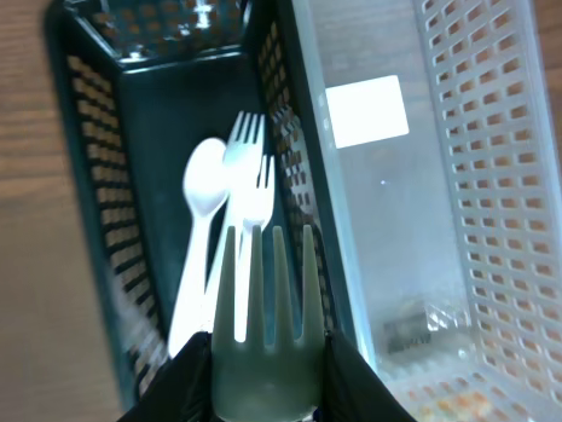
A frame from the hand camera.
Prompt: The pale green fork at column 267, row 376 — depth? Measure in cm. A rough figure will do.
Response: ~8 centimeters

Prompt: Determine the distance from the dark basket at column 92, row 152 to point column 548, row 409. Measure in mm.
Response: ~321 millimeters

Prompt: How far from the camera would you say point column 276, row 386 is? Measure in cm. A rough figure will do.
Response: ~8 centimeters

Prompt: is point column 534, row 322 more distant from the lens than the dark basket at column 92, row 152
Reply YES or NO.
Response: YES

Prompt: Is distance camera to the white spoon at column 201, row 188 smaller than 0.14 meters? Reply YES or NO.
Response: NO

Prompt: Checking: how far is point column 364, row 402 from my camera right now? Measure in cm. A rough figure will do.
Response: ~6 centimeters

